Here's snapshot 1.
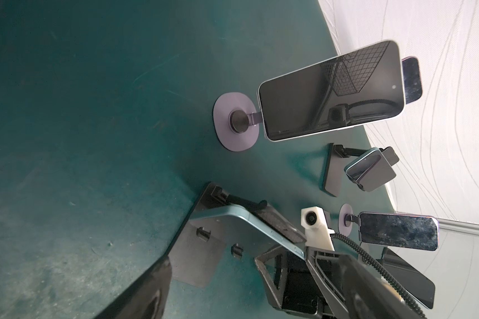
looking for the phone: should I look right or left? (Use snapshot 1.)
right
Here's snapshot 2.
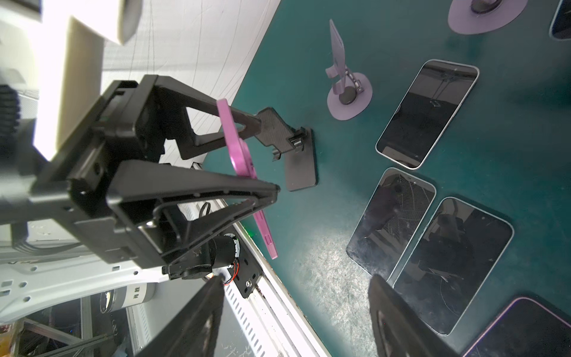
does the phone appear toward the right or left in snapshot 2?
right
